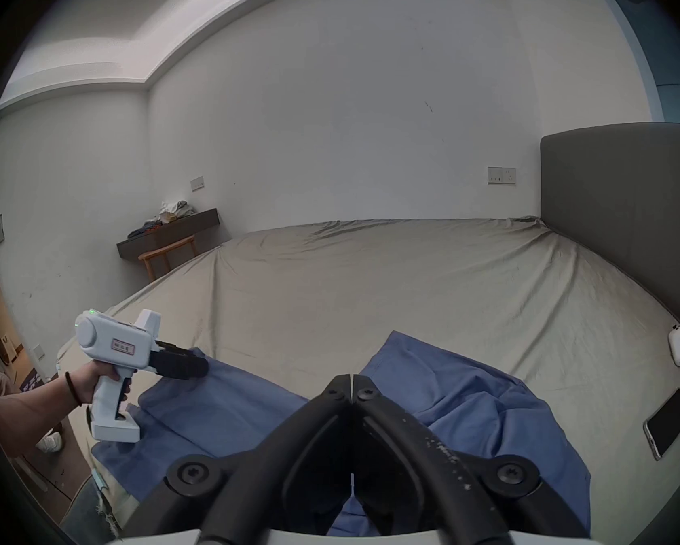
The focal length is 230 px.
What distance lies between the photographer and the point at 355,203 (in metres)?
1.33

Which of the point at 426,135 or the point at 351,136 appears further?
the point at 351,136

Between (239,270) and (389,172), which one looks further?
(389,172)

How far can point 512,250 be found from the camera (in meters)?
0.64

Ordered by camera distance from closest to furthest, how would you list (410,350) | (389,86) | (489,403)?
1. (489,403)
2. (410,350)
3. (389,86)

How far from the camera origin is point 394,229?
1081 mm

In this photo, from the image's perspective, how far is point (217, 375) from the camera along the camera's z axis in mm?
333

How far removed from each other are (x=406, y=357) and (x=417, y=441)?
0.972 ft

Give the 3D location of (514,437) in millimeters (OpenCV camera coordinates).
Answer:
(183, 177, 153)

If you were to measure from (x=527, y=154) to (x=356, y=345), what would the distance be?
136.2cm

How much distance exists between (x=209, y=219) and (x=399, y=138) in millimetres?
1477

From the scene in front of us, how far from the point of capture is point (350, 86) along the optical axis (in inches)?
41.17

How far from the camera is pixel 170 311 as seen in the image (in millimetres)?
594

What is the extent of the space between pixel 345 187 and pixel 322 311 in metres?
1.01

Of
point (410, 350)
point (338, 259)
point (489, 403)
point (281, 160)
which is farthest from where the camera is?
point (281, 160)

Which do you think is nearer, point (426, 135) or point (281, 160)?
point (426, 135)

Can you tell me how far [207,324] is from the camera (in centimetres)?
49.7

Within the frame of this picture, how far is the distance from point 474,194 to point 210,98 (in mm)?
2018

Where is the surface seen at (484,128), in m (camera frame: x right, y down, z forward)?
(0.760, -0.785, 0.916)

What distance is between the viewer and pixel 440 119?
38.70 inches

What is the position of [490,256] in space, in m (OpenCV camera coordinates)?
(0.474, -0.053, 0.622)

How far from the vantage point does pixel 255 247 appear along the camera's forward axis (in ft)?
3.77

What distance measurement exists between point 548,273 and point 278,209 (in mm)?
1507
